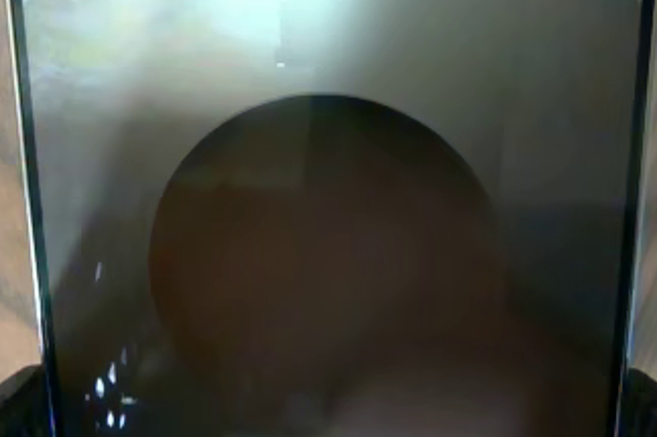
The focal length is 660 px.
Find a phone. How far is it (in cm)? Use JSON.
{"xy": [334, 29], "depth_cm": 7.9}
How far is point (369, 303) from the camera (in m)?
0.088
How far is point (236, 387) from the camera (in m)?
0.091
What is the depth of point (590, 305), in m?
0.088
